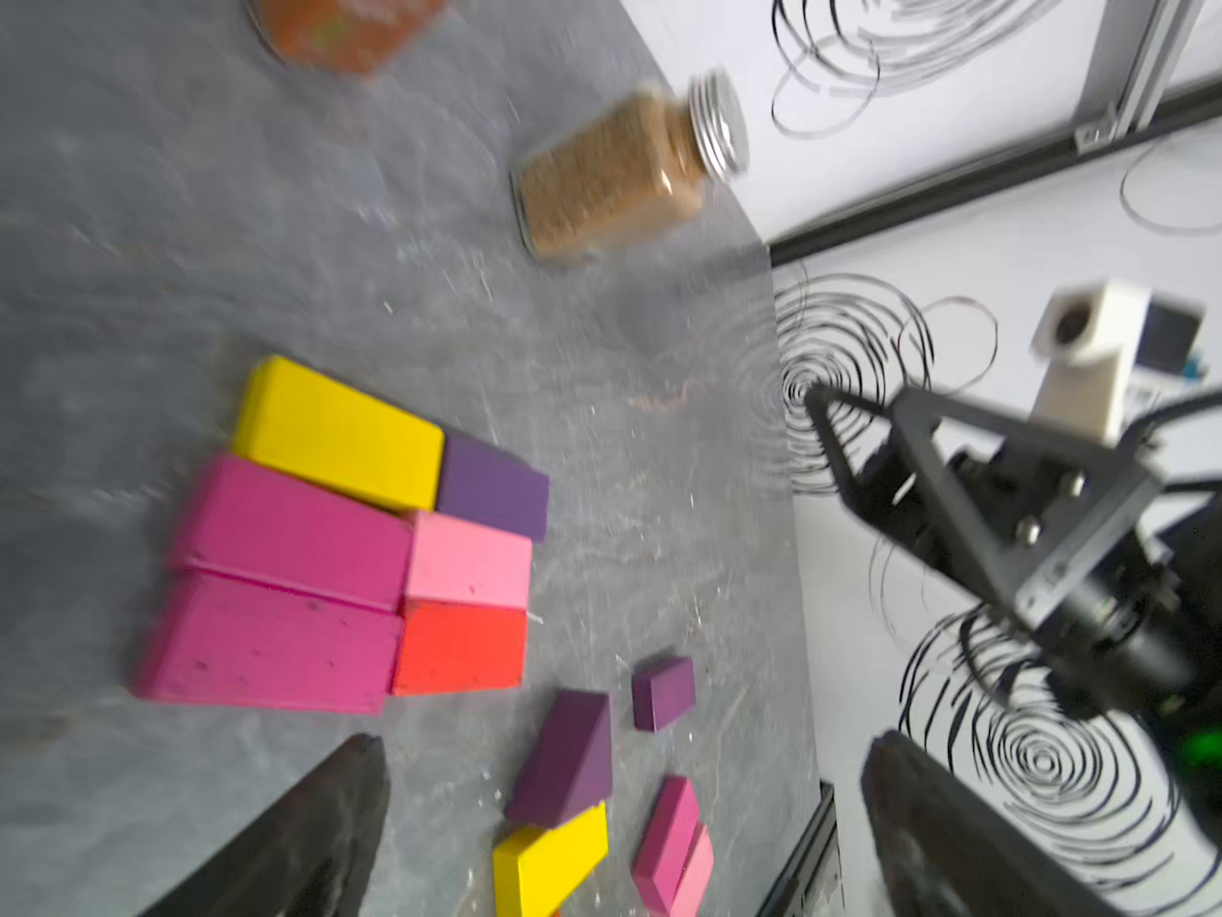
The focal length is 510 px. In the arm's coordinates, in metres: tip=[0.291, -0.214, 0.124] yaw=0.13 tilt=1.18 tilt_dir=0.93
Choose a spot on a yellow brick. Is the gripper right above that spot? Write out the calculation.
Yellow brick: at (314, 428)
Where the gripper would land: (315, 703)
Gap right in the picture ≈ -0.011 m
Gap up in the picture ≈ 0.073 m
Picture right, in the arm's axes = (cos(yaw), sin(yaw)) = (cos(0.13), sin(0.13)) = (0.992, 0.130)
Picture up, in the arm's axes = (-sin(yaw), cos(yaw)) = (-0.130, 0.992)
Move = gap right × picture right + gap up × picture up = -0.011 × (0.992, 0.130) + 0.073 × (-0.130, 0.992) = (-0.020, 0.071) m
Target = tip + move = (0.291, -0.214) + (-0.020, 0.071) = (0.271, -0.143) m
Length of the move = √((-0.020)² + 0.071²) = 0.074 m
Lined up (within 0.02 m)? 0.074 ≥ 0.02, so no
